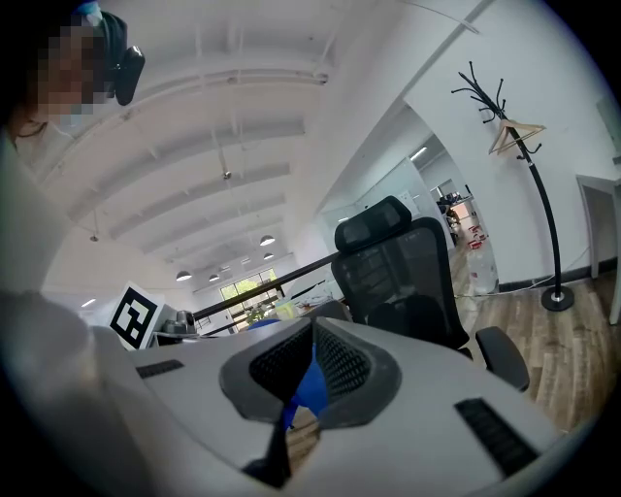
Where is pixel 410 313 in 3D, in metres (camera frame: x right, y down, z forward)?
(0.400, 0.273, 0.517)

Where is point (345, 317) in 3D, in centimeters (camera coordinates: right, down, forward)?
(18.0, 40.2, 78.1)

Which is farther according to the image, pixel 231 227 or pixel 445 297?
pixel 231 227

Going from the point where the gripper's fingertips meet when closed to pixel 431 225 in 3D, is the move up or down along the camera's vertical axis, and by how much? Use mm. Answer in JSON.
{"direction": "up", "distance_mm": 139}

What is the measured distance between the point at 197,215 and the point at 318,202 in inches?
143.52

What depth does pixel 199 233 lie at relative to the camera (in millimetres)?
4243

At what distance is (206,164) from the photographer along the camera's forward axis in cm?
252.1

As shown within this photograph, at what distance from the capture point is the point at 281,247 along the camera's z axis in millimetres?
6936

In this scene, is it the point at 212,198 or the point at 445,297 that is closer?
the point at 445,297

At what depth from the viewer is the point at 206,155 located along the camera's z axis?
232.9 cm

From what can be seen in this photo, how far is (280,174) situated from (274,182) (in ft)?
1.375

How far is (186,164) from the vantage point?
221.9 cm

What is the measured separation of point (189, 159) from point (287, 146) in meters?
2.140

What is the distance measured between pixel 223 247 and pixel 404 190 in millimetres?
6693

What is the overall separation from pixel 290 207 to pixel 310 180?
205.5 centimetres

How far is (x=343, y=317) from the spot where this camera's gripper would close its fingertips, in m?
0.759

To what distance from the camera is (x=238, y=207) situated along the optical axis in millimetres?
4159

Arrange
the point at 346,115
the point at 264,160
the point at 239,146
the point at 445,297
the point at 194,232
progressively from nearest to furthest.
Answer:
the point at 445,297, the point at 346,115, the point at 239,146, the point at 264,160, the point at 194,232

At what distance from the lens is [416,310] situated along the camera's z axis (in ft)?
1.655

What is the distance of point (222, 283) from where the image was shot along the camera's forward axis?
20.085 ft

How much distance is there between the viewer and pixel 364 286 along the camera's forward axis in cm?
65.0

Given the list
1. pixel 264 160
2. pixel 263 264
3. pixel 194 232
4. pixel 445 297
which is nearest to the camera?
pixel 445 297

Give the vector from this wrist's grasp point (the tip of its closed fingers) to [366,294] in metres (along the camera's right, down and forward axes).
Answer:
(0.247, 0.166, 0.535)

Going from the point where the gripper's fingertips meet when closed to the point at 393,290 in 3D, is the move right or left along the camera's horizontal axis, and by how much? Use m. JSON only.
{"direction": "right", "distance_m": 0.347}

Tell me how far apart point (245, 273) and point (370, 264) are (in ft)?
22.885

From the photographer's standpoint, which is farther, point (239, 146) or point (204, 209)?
point (204, 209)

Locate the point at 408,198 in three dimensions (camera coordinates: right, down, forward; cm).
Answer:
(233.2, -121.8, 321.1)
